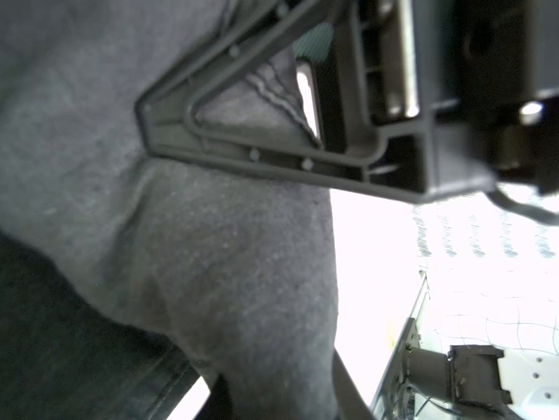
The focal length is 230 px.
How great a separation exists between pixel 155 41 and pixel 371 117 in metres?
0.058

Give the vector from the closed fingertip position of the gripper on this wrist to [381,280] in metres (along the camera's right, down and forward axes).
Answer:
(0.174, 0.064, 0.307)

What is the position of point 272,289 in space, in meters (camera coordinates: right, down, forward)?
(-0.002, 0.022, 0.069)

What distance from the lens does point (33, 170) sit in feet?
0.182

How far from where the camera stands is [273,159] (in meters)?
0.067

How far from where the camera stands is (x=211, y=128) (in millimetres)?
67

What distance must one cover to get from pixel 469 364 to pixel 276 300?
0.425 metres

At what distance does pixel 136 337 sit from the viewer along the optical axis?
114mm

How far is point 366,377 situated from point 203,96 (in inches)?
15.49

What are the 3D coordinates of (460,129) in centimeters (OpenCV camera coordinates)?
(4.8, -2.0, 6.0)

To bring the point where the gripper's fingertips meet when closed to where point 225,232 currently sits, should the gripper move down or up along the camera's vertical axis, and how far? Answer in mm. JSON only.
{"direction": "up", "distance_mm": 42}

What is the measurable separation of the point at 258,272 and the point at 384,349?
41.7cm

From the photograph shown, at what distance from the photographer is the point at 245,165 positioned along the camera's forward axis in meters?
0.067

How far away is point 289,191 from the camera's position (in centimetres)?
7.5

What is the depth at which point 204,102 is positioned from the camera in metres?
0.065

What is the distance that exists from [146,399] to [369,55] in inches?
4.86

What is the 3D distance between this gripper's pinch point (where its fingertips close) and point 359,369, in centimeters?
29.3

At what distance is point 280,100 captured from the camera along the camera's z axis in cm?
7.1

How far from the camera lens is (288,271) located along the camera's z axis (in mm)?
71

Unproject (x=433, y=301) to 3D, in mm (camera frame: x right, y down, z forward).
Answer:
(403, 223, 609)

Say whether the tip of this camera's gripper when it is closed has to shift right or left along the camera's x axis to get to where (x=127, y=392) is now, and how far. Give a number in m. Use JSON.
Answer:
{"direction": "left", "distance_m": 0.048}
